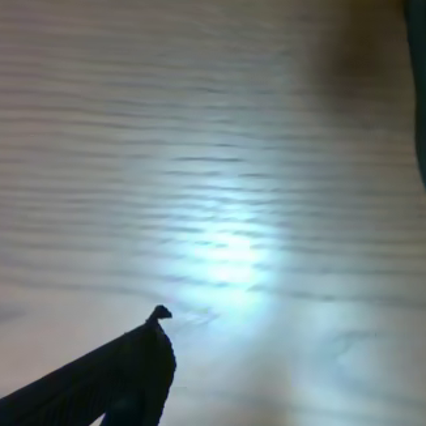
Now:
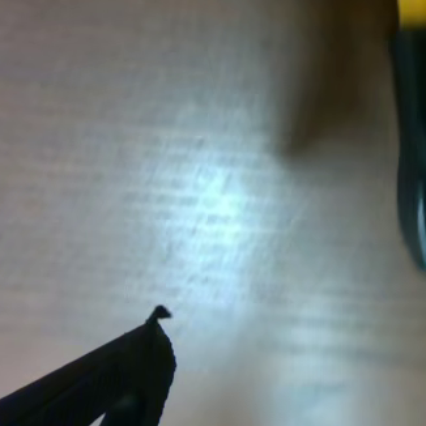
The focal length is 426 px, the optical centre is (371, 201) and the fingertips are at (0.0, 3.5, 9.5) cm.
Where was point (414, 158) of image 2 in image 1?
out of view
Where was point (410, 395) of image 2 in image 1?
out of view
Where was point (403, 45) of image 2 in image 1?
[415, 7]
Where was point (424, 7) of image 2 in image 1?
out of view
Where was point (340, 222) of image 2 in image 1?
[365, 172]
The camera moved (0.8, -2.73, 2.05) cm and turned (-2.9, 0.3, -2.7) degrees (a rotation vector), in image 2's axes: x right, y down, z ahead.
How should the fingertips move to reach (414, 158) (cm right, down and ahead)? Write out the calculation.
Same point in image 1: out of view, so can't triangulate
Estimated depth ≈ 12.2 cm
Right of the camera = (x - centre x) * depth / focal length = (414 - 371) * 12.2 / 426 = 1.2 cm
Down from the camera = (y - centre y) * depth / focal length = (158 - 201) * 12.2 / 426 = -1.2 cm
From the fingertips = (right, down, depth) - fingertips = (1.2, -1.2, 12.2) - (0.0, 3.5, 9.5) = (1.2, -4.7, 2.7) cm
Between the fingers? no
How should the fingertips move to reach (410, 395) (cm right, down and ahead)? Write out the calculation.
Same point in image 1: out of view, so can't triangulate
Estimated depth ≈ 18.1 cm
Right of the camera = (x - centre x) * depth / focal length = (410 - 371) * 18.1 / 426 = 1.7 cm
Down from the camera = (y - centre y) * depth / focal length = (395 - 201) * 18.1 / 426 = 8.2 cm
From the fingertips = (right, down, depth) - fingertips = (1.7, 8.2, 18.1) - (0.0, 3.5, 9.5) = (1.7, 4.7, 8.6) cm
Between the fingers? no
